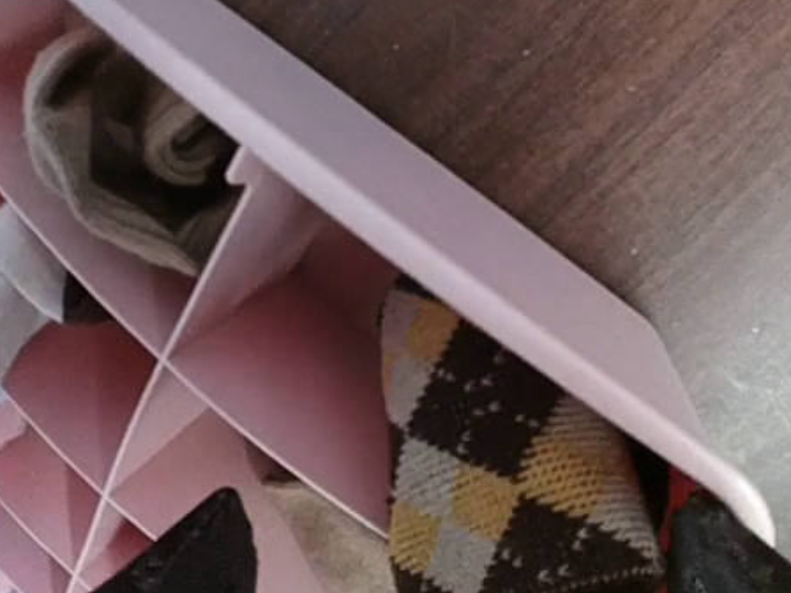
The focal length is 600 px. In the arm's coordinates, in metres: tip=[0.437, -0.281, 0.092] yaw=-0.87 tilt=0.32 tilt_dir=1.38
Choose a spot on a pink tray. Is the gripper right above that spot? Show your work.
Pink tray: at (406, 221)
Going straight down, the gripper lands at: (464, 525)
Gap right in the picture ~ -0.007 m
Gap up in the picture ~ 0.053 m
Picture right, in the arm's axes = (cos(yaw), sin(yaw)) = (cos(-0.87), sin(-0.87)) = (0.645, -0.764)
Picture up, in the arm's axes = (-sin(yaw), cos(yaw)) = (0.764, 0.645)
Move = gap right * picture right + gap up * picture up = -0.007 * (0.645, -0.764) + 0.053 * (0.764, 0.645) = (0.036, 0.040) m
Goal = tip + move = (0.437, -0.281) + (0.036, 0.040) = (0.473, -0.241) m
Length of the move = sqrt(0.036**2 + 0.040**2) = 0.054 m
Lined up (within 0.02 m)? 0.054 >= 0.02, so no
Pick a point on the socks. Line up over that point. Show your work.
Socks: at (504, 477)
Going straight down, the gripper lands at: (464, 525)
Gap right in the picture ~ 0.006 m
Gap up in the picture ~ 0.008 m
Picture right, in the arm's axes = (cos(yaw), sin(yaw)) = (cos(-0.87), sin(-0.87)) = (0.645, -0.764)
Picture up, in the arm's axes = (-sin(yaw), cos(yaw)) = (0.764, 0.645)
Move = gap right * picture right + gap up * picture up = 0.006 * (0.645, -0.764) + 0.008 * (0.764, 0.645) = (0.010, 0.001) m
Goal = tip + move = (0.437, -0.281) + (0.010, 0.001) = (0.447, -0.280) m
Length of the move = sqrt(0.010**2 + 0.001**2) = 0.010 m
Lined up already (within 0.02 m)? 0.010 < 0.02, so yes
